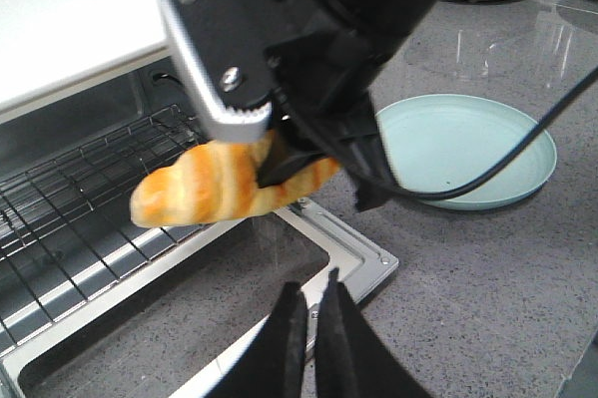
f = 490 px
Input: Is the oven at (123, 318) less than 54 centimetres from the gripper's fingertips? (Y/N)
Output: Y
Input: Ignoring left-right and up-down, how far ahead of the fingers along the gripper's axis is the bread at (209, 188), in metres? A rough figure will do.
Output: 0.18
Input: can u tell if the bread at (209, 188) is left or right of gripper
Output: left
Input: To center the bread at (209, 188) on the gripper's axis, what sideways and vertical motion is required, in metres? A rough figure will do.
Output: 0.06 left; 0.04 down
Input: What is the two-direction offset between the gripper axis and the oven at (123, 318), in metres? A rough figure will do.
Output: 0.15 left; 0.17 down
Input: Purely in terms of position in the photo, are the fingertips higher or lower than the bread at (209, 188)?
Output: lower
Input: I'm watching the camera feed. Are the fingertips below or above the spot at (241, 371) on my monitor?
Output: above
